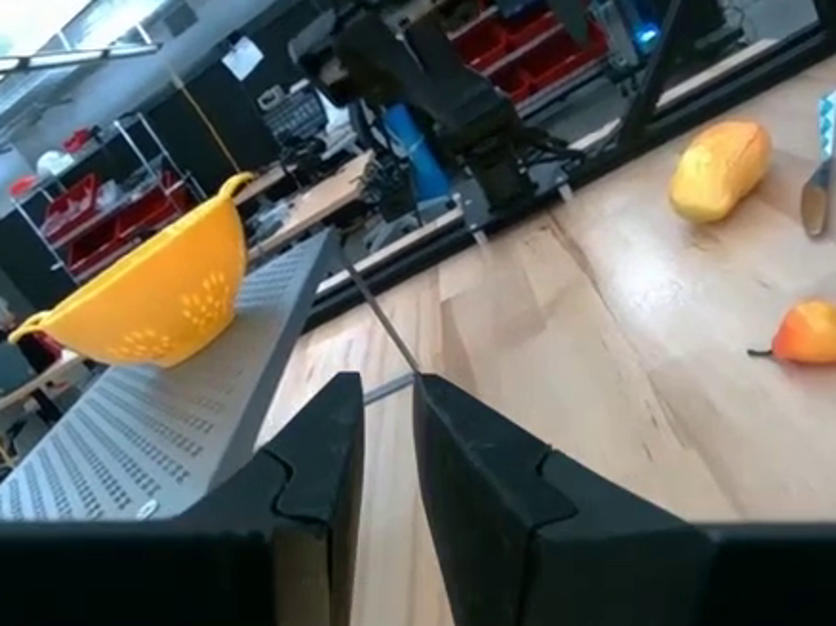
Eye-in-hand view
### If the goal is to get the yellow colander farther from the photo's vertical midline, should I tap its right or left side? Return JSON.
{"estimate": "right"}

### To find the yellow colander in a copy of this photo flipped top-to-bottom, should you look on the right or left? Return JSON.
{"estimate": "left"}

